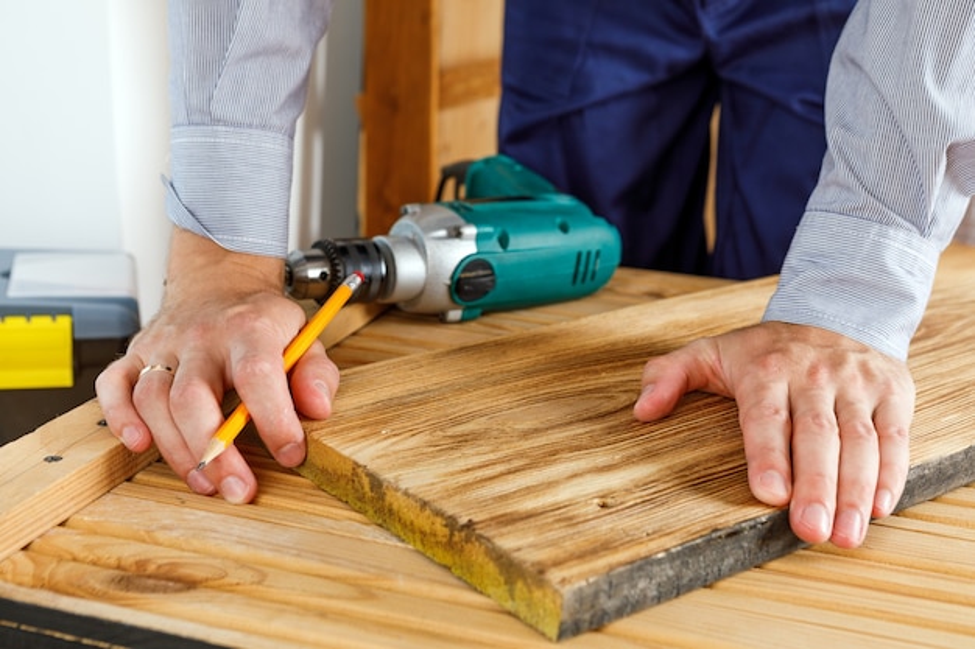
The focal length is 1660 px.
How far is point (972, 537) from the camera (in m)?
0.869
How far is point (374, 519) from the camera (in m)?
0.855
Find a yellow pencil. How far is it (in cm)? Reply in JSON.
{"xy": [290, 360], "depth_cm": 92.8}
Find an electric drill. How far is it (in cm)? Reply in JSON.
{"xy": [472, 249], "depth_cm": 113.7}
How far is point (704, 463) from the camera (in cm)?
88.2
